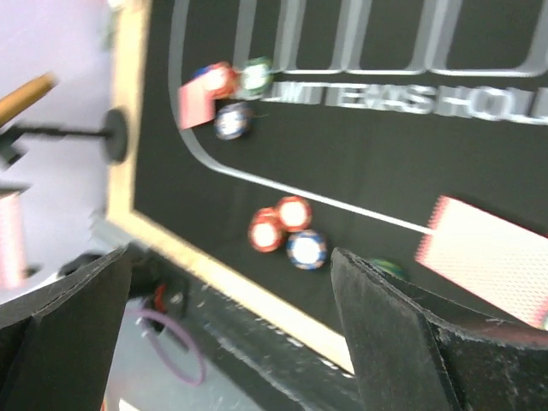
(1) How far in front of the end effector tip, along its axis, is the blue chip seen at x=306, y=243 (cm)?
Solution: Approximately 15.8 cm.
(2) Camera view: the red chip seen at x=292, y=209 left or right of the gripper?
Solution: Right, I think.
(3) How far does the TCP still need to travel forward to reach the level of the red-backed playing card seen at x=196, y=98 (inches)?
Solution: 15.2 in more.
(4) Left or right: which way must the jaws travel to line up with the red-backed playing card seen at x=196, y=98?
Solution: Should be left.
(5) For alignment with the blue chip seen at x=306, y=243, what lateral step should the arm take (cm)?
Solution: It's 8.0 cm to the right.
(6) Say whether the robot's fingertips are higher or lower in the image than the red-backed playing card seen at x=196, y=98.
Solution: In the image, the robot's fingertips appear lower than the red-backed playing card seen at x=196, y=98.
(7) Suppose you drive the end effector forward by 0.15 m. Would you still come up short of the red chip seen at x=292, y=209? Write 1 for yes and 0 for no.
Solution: 1
